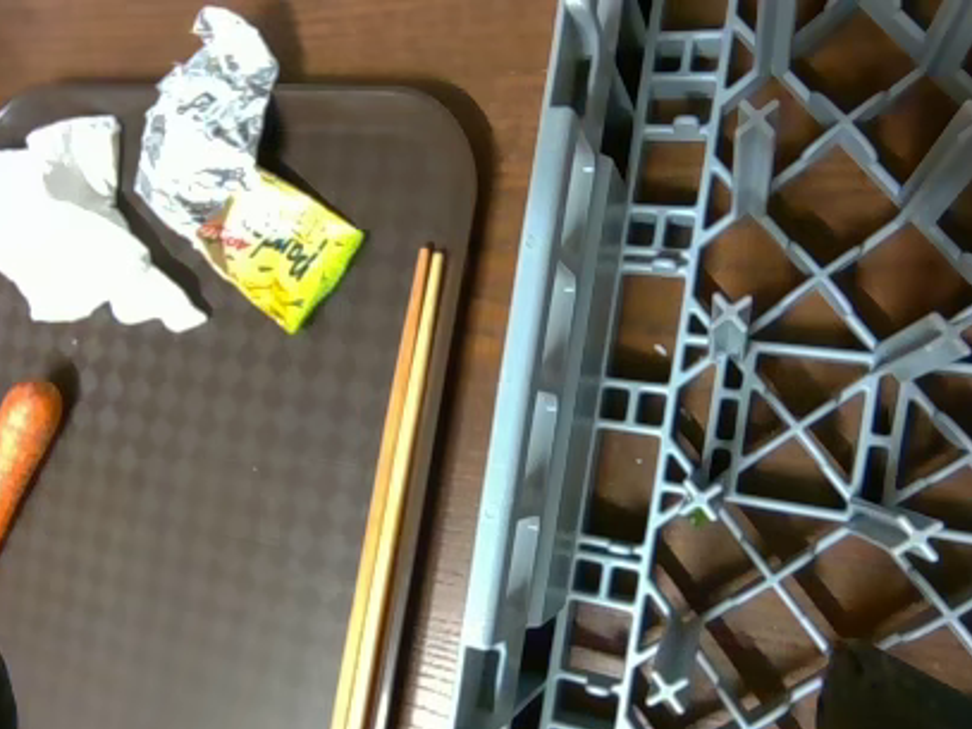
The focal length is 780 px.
If rows were numbered upward starting from the bottom edge, which of the carrot or the foil would be in a lower-numbered row?
Answer:
The carrot.
Imagine looking back at the camera from the far side of the scene. Would the carrot be on your right or left compared to the foil?
Answer:
Right.
If columns are counted from the image's left edge, is the carrot's column number minus the foil's negative or positive?
Answer:
Negative.
Reading the image line by line, starting at the top like a page of text, which of the foil or the carrot comes earlier?
Answer:
The foil.
